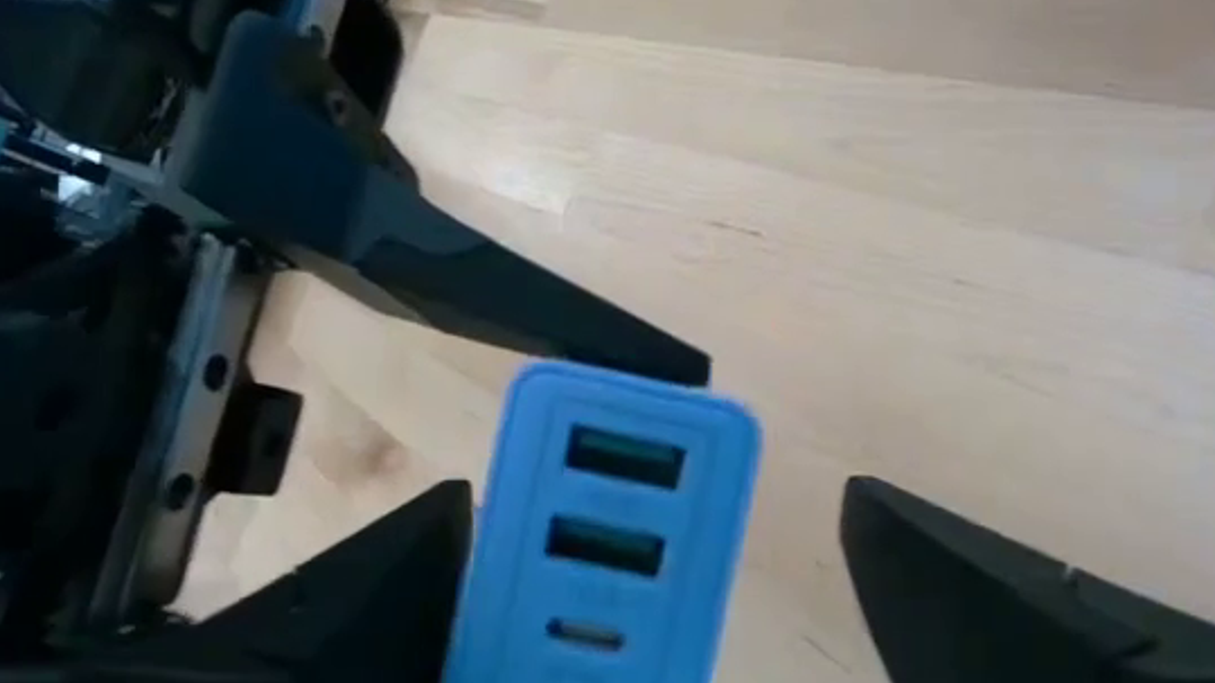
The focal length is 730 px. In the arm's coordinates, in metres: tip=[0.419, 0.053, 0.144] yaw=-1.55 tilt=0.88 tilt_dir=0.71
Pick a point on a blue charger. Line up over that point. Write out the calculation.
Blue charger: pixel (582, 575)
Spot straight below the gripper: (666, 512)
Offset right in the picture ≈ 0.009 m, ignoring height (the point only appears left of the landing spot because of the viewpoint)
Offset up in the picture ≈ -0.010 m
Picture right, in the arm's axes = (cos(yaw), sin(yaw)) = (cos(-1.55), sin(-1.55)) = (0.021, -1.000)
Picture up, in the arm's axes = (-sin(yaw), cos(yaw)) = (1.000, 0.021)
Move = offset right * picture right + offset up * picture up = 0.009 * (0.021, -1.000) + (-0.010) * (1.000, 0.021) = (-0.010, -0.009) m
New position = tip + move = (0.419, 0.053) + (-0.010, -0.009) = (0.409, 0.044) m
Distance to move = sqrt((-0.010)^2 + (-0.009)^2) = 0.013 m
Lined up to begin with (within 0.02 m)? 0.013 < 0.02, so yes
